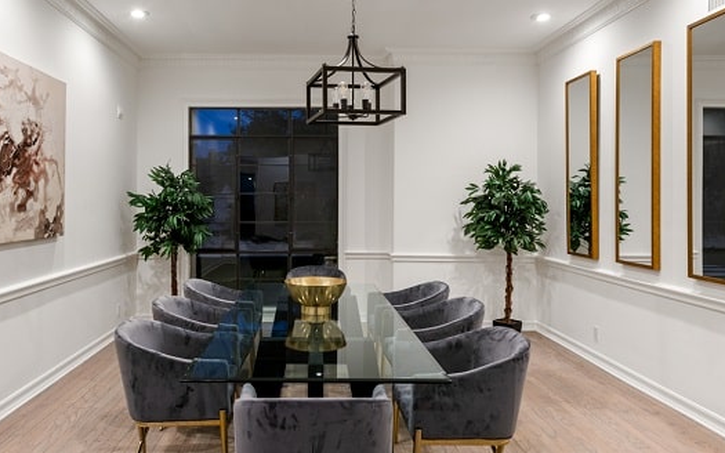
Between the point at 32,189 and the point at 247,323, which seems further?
the point at 32,189

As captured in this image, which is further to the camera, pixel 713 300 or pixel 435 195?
pixel 435 195

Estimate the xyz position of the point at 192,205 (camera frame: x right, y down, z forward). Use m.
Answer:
(-1.76, -0.22, 6.53)

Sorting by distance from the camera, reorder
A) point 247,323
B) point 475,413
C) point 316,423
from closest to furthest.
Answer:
point 316,423 → point 475,413 → point 247,323

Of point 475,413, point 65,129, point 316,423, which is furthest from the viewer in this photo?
point 65,129

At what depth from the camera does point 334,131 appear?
7544mm

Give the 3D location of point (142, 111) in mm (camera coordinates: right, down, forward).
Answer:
(-2515, -1312, 7250)

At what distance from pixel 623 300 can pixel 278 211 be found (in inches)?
152

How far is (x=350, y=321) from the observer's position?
3.49 meters

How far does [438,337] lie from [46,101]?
3.31m

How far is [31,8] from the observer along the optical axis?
14.6 feet

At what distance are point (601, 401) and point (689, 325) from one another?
800 mm

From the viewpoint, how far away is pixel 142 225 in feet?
21.0

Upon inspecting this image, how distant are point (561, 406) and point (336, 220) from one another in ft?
12.3

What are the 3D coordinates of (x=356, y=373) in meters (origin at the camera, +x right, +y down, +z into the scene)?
(-0.02, 0.56, 2.42)

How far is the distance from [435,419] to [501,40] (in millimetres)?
5053

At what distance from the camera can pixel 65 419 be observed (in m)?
3.95

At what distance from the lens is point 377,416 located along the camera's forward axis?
200 cm

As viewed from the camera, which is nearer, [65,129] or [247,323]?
[247,323]

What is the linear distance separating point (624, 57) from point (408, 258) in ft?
9.41

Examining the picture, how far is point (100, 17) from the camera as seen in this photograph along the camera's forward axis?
5685 mm

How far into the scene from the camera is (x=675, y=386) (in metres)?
4.54

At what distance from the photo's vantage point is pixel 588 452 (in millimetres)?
3661
